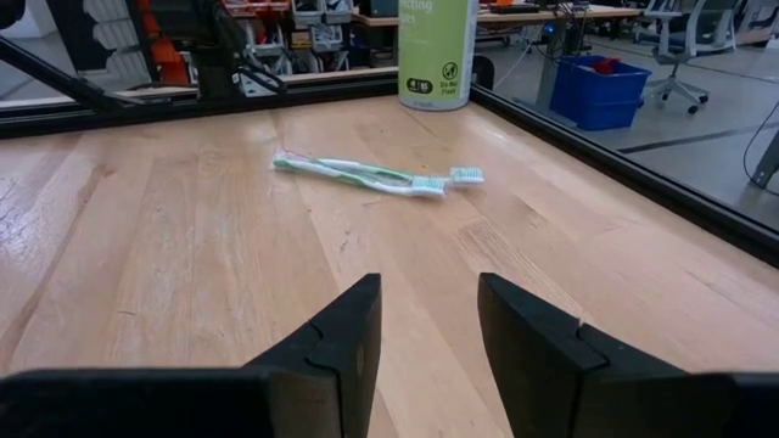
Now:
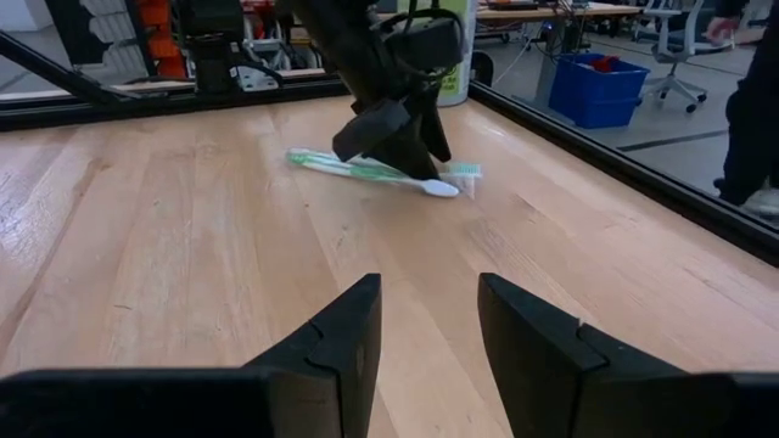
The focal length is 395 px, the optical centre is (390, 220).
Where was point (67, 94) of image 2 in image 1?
[71, 100]
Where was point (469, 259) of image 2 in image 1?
[469, 261]
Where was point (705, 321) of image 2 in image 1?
[708, 324]
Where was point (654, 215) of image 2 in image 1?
[655, 218]
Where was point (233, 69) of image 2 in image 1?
[235, 75]
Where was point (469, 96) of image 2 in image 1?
[470, 100]
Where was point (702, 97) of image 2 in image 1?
[704, 99]
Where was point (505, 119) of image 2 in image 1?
[506, 123]
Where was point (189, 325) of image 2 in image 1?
[192, 330]
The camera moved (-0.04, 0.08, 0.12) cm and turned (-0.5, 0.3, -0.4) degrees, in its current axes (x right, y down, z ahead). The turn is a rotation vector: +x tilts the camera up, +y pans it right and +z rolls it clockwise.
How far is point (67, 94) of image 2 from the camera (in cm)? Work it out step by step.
Same point in image 1: (71, 100)
Lens distortion: small
With the camera's turn undone = (71, 100) rotated by (0.5, -0.3, 0.4) degrees = (68, 93)
Shift in x = 68 - 67 = 1 px, too small to triangulate
Depth by eye ≈ 53.1 cm
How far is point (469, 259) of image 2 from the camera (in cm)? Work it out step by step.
Same point in image 1: (469, 261)
Lens distortion: small
With the camera's turn undone = (469, 261) rotated by (0.5, -0.3, 0.4) degrees = (467, 258)
Shift in x = 467 - 469 = -2 px, too small to triangulate
Depth by eye ≈ 28.8 cm
